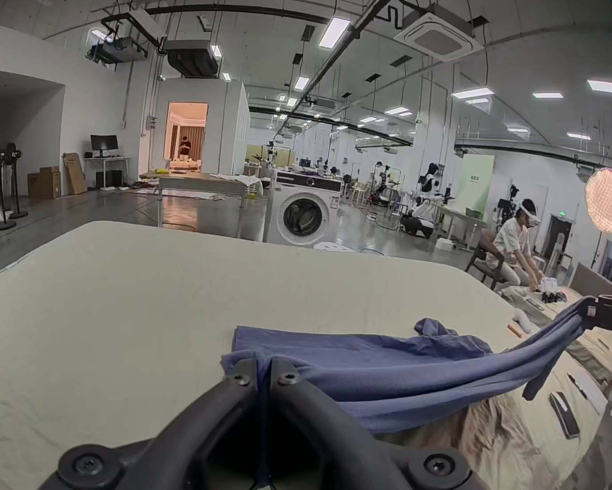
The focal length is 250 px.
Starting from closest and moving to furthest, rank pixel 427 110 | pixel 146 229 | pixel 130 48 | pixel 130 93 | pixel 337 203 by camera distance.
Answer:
pixel 146 229
pixel 337 203
pixel 130 48
pixel 130 93
pixel 427 110

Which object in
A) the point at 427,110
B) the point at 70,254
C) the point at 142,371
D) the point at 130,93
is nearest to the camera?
the point at 142,371

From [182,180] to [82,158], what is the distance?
445.8cm

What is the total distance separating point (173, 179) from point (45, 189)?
4.080m

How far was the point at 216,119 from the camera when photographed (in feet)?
19.421

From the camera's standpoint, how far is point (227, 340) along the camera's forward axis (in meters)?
0.461

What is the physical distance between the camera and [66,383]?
22.8cm

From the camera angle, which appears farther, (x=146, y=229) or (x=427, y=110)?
(x=427, y=110)

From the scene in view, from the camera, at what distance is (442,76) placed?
5828 millimetres

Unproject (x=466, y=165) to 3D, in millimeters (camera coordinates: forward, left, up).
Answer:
(5096, -3899, 1865)

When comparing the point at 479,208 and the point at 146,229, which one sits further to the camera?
the point at 479,208

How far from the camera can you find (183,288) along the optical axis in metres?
0.600

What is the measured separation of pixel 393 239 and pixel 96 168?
647.8 cm

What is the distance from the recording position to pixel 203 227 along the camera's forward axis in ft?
9.896

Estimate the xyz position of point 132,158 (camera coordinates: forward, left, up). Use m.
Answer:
(5.049, 4.285, 2.282)

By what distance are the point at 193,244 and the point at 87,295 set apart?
0.480m

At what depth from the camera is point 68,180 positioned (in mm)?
3340

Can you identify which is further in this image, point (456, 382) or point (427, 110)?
point (427, 110)

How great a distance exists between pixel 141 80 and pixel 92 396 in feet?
23.512

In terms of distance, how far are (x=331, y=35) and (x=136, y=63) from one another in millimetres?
4839

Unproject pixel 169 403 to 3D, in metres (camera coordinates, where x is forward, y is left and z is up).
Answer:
(0.286, 0.196, -0.242)

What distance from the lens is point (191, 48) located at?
3.944 meters

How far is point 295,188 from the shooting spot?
6.889 feet
